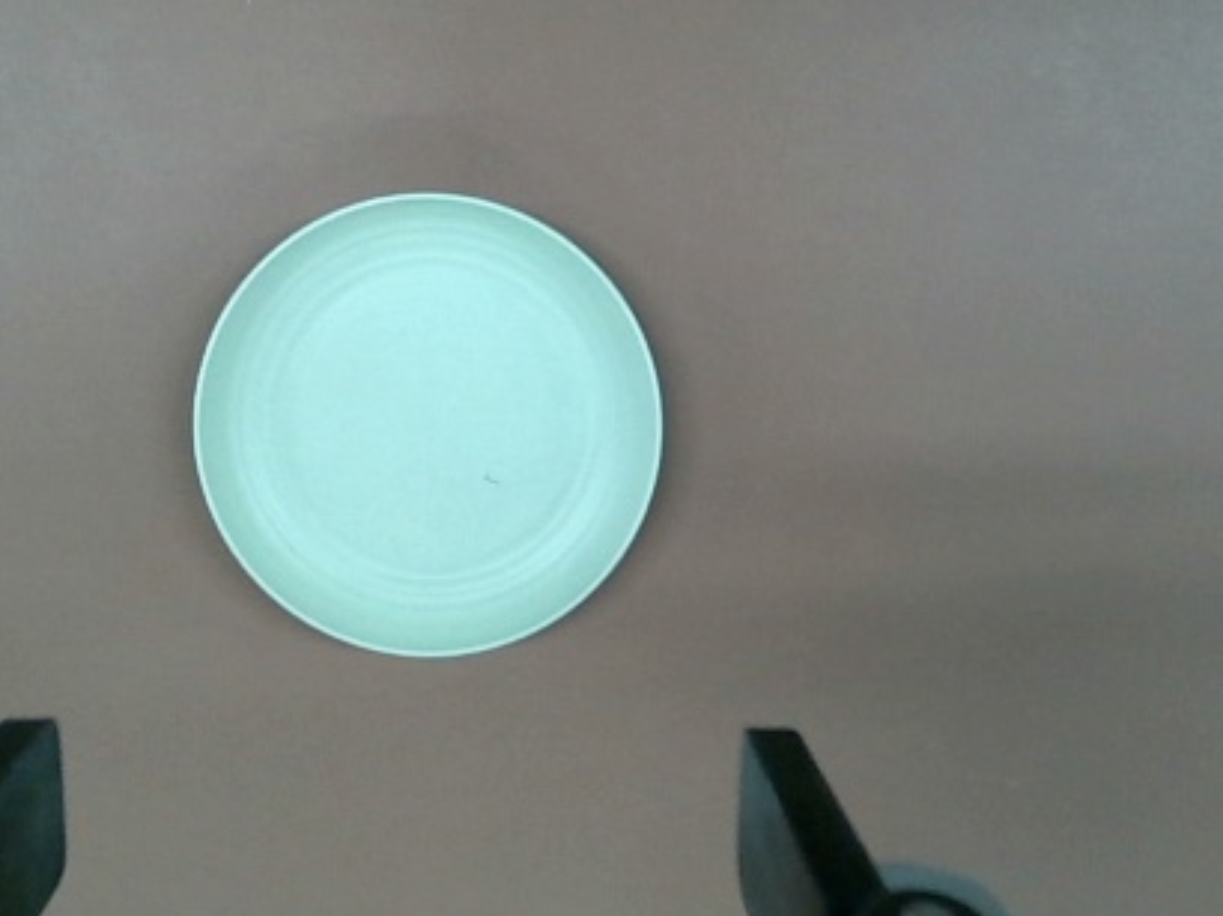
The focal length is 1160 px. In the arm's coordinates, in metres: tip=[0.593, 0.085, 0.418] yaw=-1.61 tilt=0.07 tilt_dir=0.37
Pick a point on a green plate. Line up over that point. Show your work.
Green plate: at (431, 431)
Spot straight below the gripper: (481, 410)
Gap right in the picture ≈ -0.025 m
Gap up in the picture ≈ -0.011 m
Picture right, in the arm's axes = (cos(yaw), sin(yaw)) = (cos(-1.61), sin(-1.61)) = (-0.039, -0.999)
Picture up, in the arm's axes = (-sin(yaw), cos(yaw)) = (0.999, -0.039)
Move = gap right · picture right + gap up · picture up = -0.025 · (-0.039, -0.999) + (-0.011) · (0.999, -0.039) = (-0.010, 0.025) m
Goal = tip + move = (0.593, 0.085) + (-0.010, 0.025) = (0.583, 0.110) m
Length of the move = √((-0.010)² + 0.025²) = 0.027 m
Lined up before the move (within 0.02 m)? 0.027 ≥ 0.02, so no
